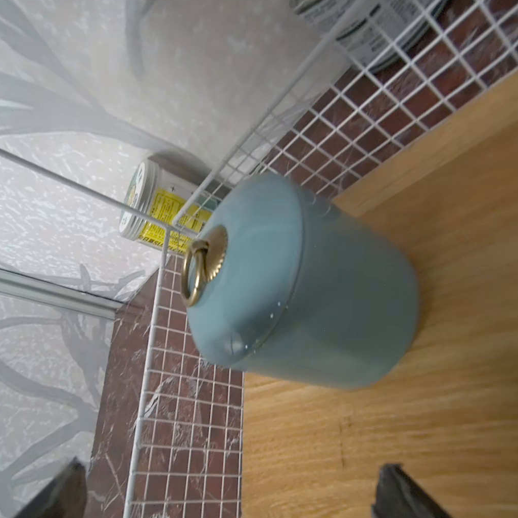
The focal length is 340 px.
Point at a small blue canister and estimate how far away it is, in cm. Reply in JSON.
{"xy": [299, 288], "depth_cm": 11.5}
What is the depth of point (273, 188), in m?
0.127
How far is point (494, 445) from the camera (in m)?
0.117
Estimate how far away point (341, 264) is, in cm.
12.3
